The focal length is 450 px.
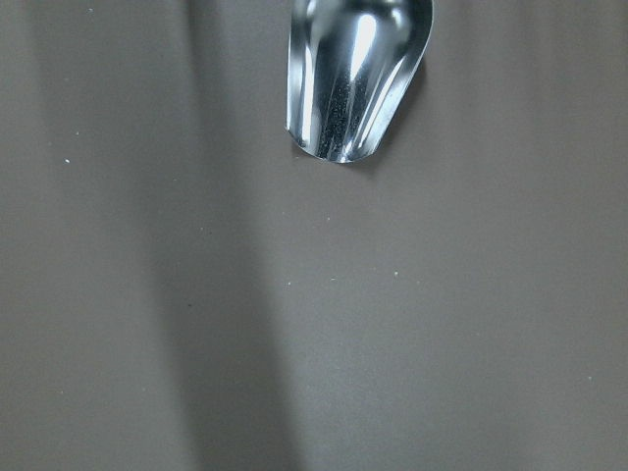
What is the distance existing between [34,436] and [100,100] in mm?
283

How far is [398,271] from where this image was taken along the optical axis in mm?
360

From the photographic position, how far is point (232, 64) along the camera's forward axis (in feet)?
1.15

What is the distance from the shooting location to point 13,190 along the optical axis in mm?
362

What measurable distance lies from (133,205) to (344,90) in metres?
0.19

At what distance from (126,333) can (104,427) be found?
0.273 ft

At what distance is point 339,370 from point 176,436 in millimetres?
146

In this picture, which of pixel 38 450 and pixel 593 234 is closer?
pixel 593 234

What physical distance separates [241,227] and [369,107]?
13.4 centimetres

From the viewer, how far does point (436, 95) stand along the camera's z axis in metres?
0.35

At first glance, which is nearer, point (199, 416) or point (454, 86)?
point (454, 86)

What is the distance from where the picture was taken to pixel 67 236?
36.4cm

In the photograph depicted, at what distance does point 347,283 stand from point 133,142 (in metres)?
0.20

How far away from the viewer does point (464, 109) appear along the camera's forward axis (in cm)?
34.7

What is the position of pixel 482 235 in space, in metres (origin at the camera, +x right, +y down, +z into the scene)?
(0.131, 0.002, 0.355)

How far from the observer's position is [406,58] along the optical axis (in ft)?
1.04

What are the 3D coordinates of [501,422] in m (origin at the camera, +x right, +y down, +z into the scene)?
(0.152, 0.153, 0.368)

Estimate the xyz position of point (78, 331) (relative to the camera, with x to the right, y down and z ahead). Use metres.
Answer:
(-0.194, 0.079, 0.370)

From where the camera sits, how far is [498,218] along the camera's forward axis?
0.35m

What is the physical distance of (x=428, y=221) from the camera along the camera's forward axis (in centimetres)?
35.6
